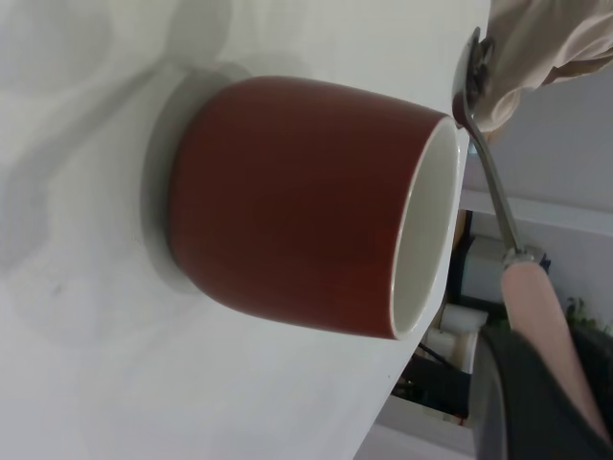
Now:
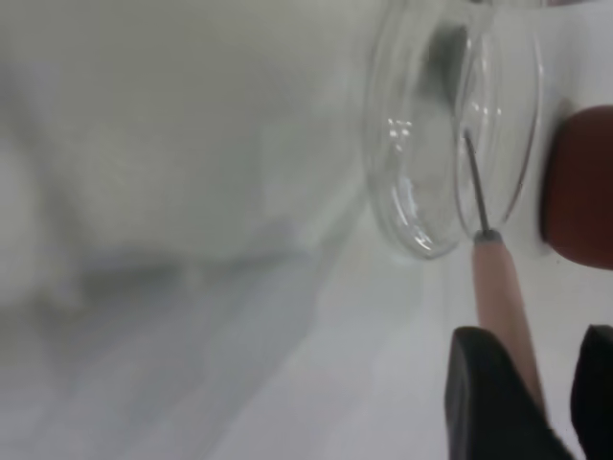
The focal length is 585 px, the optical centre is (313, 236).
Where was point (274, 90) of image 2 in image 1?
out of view
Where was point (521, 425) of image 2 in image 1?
on the gripper
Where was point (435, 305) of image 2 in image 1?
out of view
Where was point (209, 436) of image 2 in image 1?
out of view
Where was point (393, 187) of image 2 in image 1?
out of view
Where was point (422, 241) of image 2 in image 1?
out of view
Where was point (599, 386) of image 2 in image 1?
on the gripper
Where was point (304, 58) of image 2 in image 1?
out of view
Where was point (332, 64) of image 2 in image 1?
out of view
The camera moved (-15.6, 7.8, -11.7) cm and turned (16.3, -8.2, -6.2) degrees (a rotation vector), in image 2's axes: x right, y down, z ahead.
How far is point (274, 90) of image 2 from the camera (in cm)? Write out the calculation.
In image 1: out of view, so can't triangulate
Depth ≈ 13.4 cm
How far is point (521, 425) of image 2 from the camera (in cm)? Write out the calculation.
In image 1: it moves with the camera, so can't triangulate
Depth ≈ 8.8 cm
